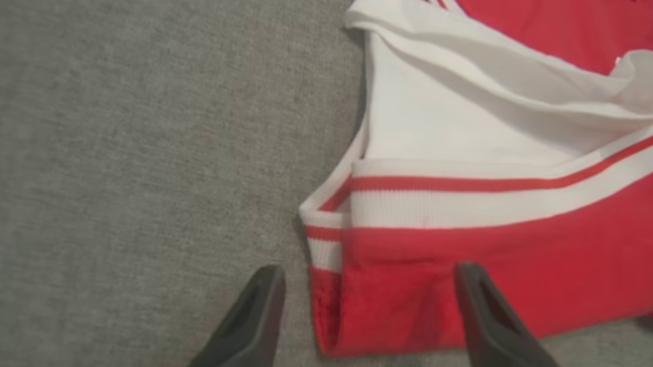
How far is the spot at pixel (146, 158) from me, looking through this camera? A rough figure will do. 12 centimetres
what is the distance from camera to the spot at pixel (286, 22) minus the distance to the spot at pixel (18, 223)
A rough figure will do. 6 centimetres
In the actual world, the spot at pixel (286, 22) is how far from the spot at pixel (503, 170)? A rough figure will do. 9 centimetres
